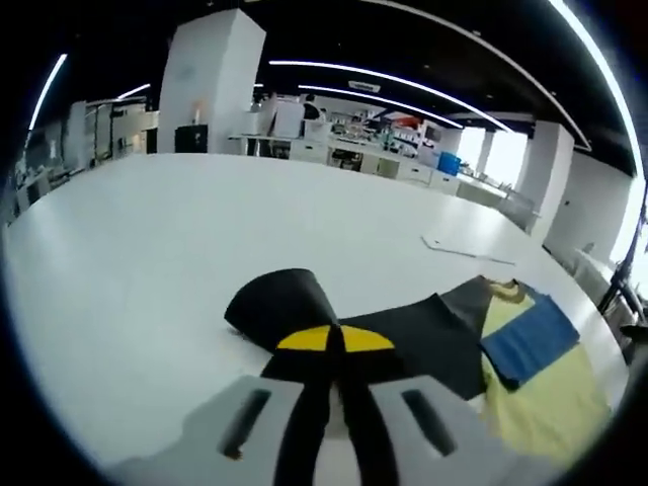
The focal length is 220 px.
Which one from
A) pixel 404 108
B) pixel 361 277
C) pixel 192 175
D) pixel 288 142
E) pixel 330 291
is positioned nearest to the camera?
pixel 330 291

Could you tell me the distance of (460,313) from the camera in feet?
0.765

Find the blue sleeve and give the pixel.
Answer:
(531, 343)

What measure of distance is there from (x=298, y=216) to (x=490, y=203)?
3.258 m

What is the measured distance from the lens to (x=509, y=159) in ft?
12.938

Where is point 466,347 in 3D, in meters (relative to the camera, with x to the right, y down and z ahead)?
(0.149, 0.123, 0.182)

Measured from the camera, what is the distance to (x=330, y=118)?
590.3 cm

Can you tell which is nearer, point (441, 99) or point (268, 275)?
point (268, 275)

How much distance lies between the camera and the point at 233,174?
0.617 metres

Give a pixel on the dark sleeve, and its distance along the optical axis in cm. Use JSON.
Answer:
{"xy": [304, 309], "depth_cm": 13.6}

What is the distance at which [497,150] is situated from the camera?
4.382 metres

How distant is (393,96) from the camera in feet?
17.827

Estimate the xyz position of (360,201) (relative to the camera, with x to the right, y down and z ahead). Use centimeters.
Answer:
(7.4, -9.6, 56.3)

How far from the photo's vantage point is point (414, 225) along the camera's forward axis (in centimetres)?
48.5

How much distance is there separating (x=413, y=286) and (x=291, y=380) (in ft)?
0.823

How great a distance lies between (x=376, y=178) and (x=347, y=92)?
6119 mm

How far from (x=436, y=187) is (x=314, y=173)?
1.960 meters

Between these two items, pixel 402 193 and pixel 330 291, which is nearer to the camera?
pixel 330 291

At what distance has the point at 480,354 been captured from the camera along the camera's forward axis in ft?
0.562
